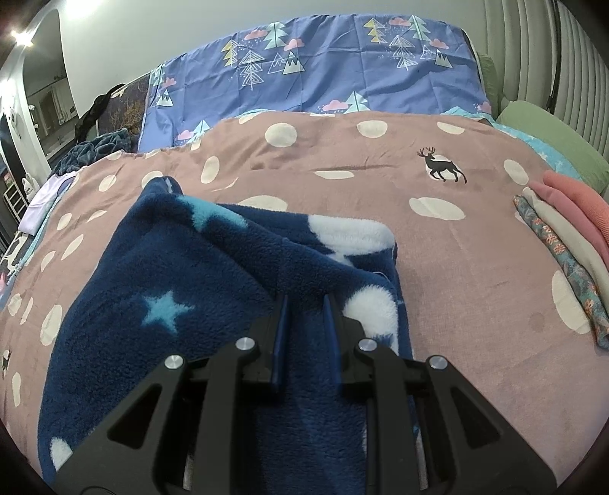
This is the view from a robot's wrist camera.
Comparing point (318,437) with point (294,124), the nearer to the camera is point (318,437).
Comparing point (205,329) with point (252,124), the nearer to the camera is point (205,329).
Comparing point (307,343) with point (305,435), the nearer to the camera is point (305,435).
Measured in 3D, the distance from point (305,435) to point (294,124) is 52.9 cm.
From where the picture was taken, point (304,440) is about 6.4 cm away.
